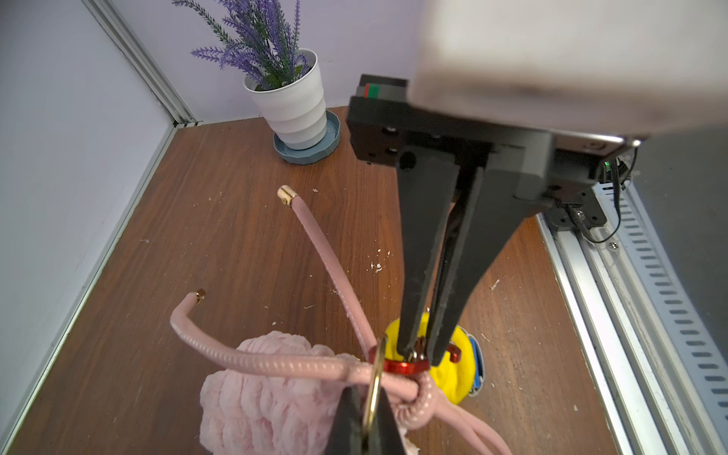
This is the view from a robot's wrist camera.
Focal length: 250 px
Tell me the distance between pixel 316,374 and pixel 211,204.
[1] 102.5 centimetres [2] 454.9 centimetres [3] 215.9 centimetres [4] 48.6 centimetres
4
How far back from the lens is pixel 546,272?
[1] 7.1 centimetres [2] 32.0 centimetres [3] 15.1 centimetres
2
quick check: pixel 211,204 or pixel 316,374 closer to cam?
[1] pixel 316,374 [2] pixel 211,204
1
